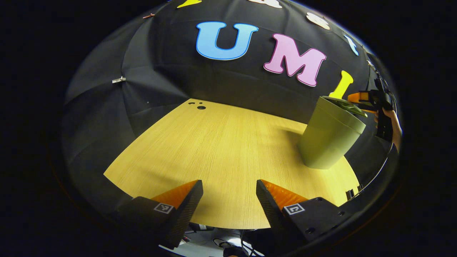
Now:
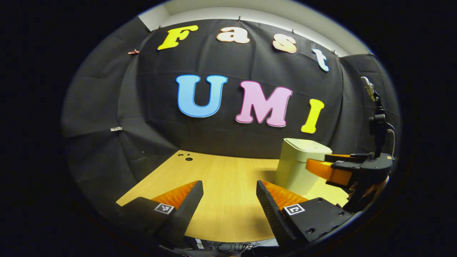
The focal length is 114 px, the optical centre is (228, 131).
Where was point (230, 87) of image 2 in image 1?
[260, 37]
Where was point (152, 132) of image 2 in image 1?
[160, 80]
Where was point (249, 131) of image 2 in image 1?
[276, 83]
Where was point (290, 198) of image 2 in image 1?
on the gripper
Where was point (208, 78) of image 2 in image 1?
[236, 25]
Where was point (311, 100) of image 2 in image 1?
[343, 71]
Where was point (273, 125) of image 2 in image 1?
[304, 82]
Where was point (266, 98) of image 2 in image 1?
[300, 54]
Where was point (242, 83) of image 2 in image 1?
[274, 35]
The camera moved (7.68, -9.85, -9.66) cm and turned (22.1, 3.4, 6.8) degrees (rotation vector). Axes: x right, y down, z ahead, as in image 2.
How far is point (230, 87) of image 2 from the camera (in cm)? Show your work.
Match in image 1: (260, 37)
Lens distortion: too large to triangulate
Depth by eye ≈ 68.4 cm
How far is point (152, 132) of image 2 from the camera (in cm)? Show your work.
Match in image 1: (160, 80)
Lens distortion: too large to triangulate
Depth by eye ≈ 75.6 cm
